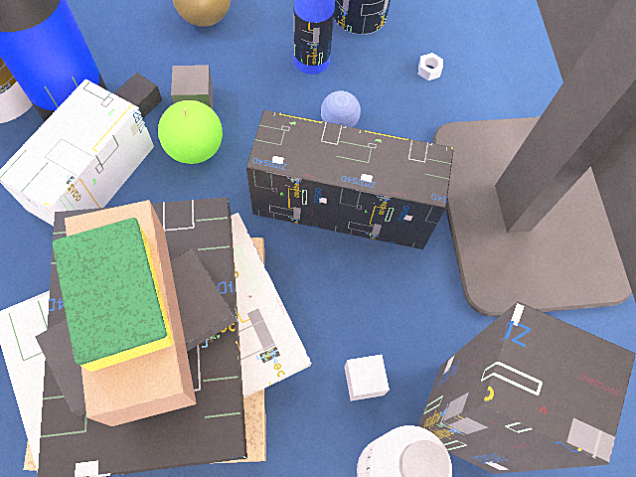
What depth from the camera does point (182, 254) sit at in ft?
1.556

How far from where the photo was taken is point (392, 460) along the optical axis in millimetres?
388

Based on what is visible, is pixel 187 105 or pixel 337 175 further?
pixel 187 105

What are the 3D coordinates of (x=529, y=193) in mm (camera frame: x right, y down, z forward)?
(193, -41, 530)

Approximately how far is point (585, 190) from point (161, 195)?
443mm

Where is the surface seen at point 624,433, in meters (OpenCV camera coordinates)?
(0.276, 0.176, 0.523)

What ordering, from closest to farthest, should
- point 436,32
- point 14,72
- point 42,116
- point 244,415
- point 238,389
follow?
1. point 238,389
2. point 244,415
3. point 14,72
4. point 42,116
5. point 436,32

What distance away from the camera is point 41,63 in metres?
0.525

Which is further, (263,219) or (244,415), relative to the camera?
(263,219)

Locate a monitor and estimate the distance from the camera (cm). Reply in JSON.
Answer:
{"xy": [546, 168], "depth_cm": 49.4}

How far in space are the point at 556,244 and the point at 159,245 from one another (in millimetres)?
390

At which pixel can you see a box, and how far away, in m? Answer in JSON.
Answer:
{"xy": [79, 154], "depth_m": 0.532}

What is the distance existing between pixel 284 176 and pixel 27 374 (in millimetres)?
271

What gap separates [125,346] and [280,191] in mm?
225

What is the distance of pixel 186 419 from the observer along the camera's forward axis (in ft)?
1.452

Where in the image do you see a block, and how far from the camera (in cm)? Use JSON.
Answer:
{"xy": [140, 93], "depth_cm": 61.5}

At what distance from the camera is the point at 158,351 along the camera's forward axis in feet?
1.264

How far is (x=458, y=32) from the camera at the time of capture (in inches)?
27.65

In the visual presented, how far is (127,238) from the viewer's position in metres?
0.386

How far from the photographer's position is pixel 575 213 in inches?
23.59
